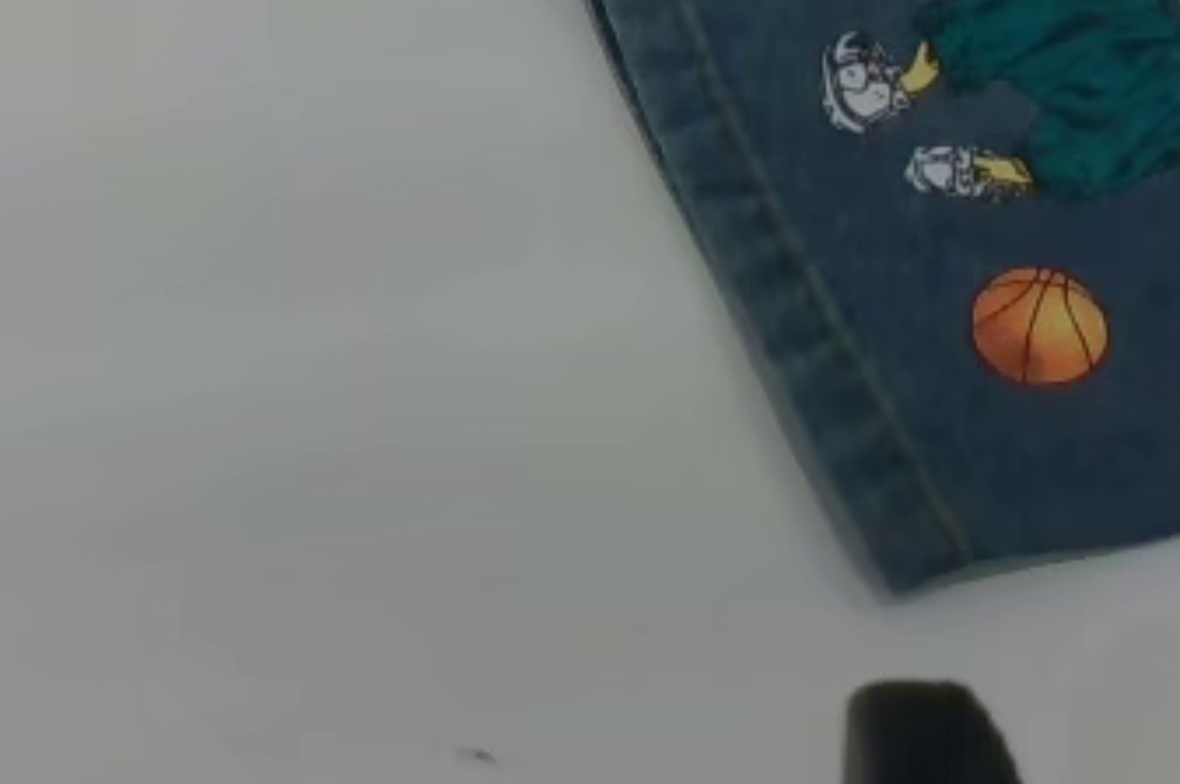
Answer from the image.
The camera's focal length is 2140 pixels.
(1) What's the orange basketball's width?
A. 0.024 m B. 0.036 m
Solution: A.
